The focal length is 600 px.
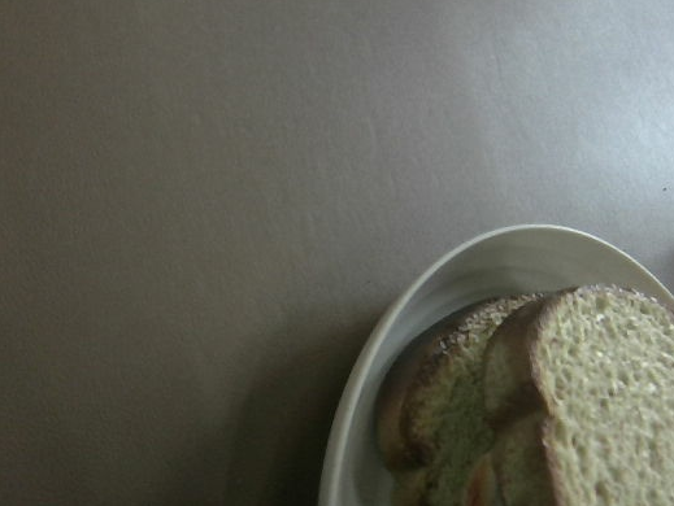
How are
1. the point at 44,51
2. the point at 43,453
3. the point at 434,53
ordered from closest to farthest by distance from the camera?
the point at 43,453
the point at 44,51
the point at 434,53

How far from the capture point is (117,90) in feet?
0.556

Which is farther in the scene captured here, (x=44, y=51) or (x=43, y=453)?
(x=44, y=51)

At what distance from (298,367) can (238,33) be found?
10.9 cm

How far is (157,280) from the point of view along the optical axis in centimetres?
16.2

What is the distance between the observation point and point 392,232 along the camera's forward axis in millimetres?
211

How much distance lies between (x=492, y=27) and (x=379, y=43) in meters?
0.068

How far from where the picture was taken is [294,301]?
183mm

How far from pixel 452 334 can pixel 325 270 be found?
4.4cm

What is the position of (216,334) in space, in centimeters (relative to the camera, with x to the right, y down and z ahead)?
(-3.4, 2.3, 16.8)

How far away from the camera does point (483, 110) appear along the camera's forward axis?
0.828 feet

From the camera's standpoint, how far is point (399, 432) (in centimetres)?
16.6

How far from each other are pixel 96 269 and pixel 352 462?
0.288 feet

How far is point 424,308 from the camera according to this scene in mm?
193

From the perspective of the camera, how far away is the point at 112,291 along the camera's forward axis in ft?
0.510

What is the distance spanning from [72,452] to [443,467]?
9.5 cm

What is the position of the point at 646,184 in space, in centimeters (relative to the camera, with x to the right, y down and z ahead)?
(15.1, -3.3, 30.4)

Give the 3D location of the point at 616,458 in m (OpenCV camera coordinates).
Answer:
(0.071, 0.053, 0.156)

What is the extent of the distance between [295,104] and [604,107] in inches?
6.91

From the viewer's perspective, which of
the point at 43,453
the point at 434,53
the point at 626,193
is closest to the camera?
the point at 43,453

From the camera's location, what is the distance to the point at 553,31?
0.294 metres

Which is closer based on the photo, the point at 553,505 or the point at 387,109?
the point at 553,505

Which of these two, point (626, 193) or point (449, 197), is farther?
point (626, 193)
